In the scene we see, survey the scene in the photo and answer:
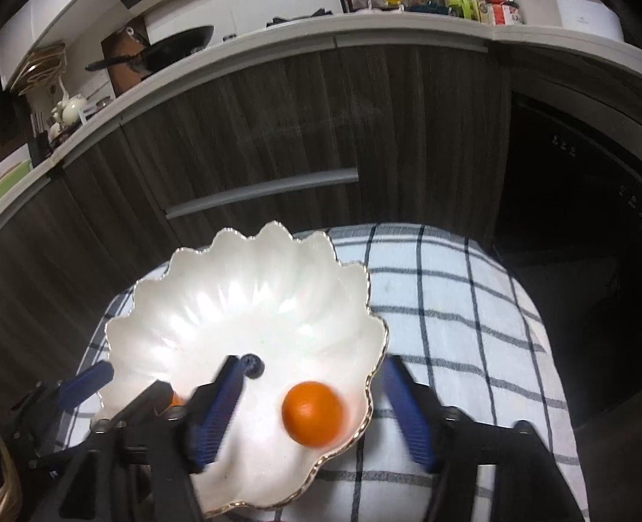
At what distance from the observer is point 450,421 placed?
0.219 ft

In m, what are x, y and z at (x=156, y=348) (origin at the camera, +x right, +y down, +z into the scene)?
(-0.185, 0.095, 0.253)

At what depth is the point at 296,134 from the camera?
59.0 cm

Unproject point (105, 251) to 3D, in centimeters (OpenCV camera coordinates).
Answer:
(-85.0, -6.1, 82.1)

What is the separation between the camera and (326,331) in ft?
0.78

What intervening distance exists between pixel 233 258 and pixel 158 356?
5.64 inches

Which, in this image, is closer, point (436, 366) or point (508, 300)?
point (436, 366)

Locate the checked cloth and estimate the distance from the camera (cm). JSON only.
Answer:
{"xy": [450, 309], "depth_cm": 24.1}

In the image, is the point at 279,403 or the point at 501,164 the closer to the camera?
the point at 279,403

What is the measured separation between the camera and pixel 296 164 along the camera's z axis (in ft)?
2.11

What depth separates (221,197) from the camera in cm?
70.4

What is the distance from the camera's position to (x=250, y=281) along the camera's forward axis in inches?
11.75

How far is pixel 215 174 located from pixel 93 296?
669mm

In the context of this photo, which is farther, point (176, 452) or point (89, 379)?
point (89, 379)

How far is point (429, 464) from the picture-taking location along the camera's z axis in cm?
5.7

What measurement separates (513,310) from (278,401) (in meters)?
0.24

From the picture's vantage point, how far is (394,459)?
15.5cm

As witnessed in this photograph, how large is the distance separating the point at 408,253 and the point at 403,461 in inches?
8.85

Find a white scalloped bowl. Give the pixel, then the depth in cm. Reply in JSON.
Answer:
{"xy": [231, 291], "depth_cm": 29.8}

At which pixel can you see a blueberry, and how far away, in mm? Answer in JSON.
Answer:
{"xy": [251, 365], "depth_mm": 220}
